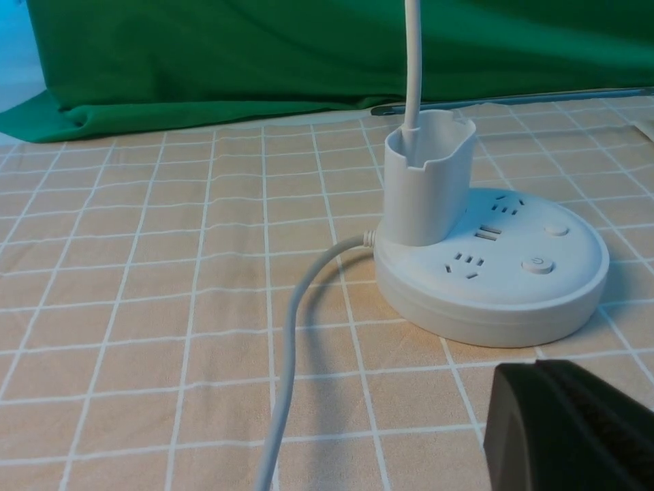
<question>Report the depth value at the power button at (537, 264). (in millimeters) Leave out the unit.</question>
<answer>346</answer>
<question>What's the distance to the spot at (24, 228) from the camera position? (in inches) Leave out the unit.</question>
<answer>18.0</answer>
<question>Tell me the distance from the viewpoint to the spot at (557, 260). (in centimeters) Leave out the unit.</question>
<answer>35.4</answer>
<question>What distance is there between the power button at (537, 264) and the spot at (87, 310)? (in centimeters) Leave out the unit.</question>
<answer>26.8</answer>
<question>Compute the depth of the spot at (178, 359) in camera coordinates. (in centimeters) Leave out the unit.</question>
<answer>34.0</answer>
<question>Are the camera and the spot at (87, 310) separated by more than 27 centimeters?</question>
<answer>yes</answer>
